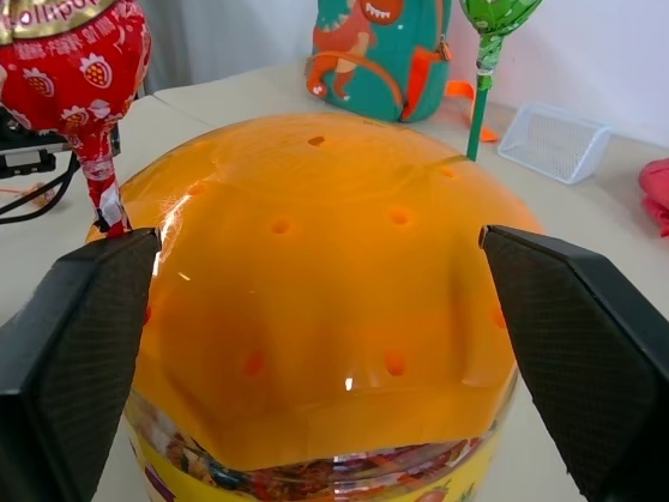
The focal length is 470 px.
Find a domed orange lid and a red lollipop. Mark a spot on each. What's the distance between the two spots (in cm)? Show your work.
Domed orange lid: at (325, 322), depth ≈ 10.5 cm
Red lollipop: at (59, 37), depth ≈ 9.3 cm
Offset in the image plane ≈ 8.0 cm
Depth offset = 10.5 − 9.3 = 1.2 cm
Total distance = √(offset in the image plane² + depth offset²) = √(8.0² + 1.2²) = 8.1 cm
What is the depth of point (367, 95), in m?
0.721
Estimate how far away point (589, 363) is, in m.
0.067
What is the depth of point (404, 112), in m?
0.702
